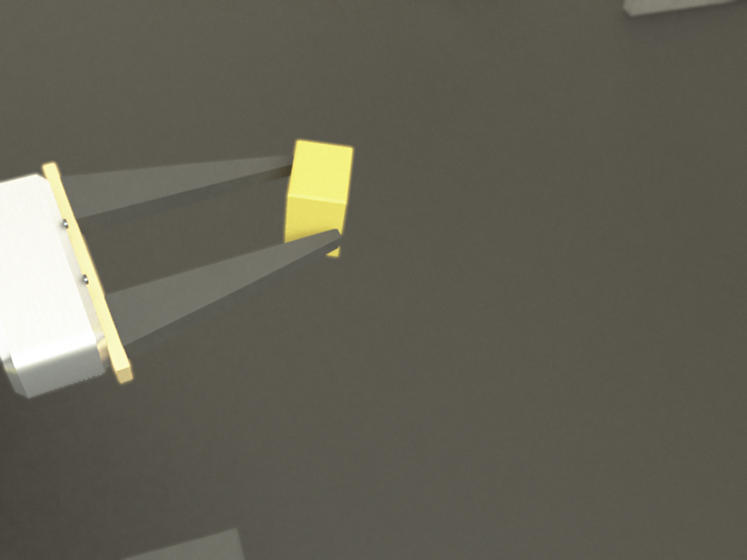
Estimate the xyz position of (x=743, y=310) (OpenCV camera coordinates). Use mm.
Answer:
(837, 70, 1893)

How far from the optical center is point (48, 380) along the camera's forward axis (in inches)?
14.09

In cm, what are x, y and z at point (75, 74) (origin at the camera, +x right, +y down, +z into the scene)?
(-86.4, -59.8, 242.9)

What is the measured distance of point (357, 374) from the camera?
1.73 meters

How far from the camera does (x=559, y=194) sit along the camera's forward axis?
84.39 inches

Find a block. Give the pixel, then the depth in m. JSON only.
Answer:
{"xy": [317, 190], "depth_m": 0.408}

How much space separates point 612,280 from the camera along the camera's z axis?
1942mm

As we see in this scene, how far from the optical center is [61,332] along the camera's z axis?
35.1 cm

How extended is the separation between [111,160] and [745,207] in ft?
5.36

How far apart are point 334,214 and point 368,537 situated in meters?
1.18

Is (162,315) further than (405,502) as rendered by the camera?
No

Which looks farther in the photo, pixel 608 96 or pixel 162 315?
pixel 608 96

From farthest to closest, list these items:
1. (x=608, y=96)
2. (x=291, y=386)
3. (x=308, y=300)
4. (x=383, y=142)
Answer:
(x=608, y=96)
(x=383, y=142)
(x=308, y=300)
(x=291, y=386)

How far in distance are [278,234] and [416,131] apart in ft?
1.80

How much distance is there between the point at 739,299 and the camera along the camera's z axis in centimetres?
191.5

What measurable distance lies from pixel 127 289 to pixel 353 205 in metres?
1.72

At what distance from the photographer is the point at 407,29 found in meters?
2.67

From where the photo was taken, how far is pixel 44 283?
364 mm
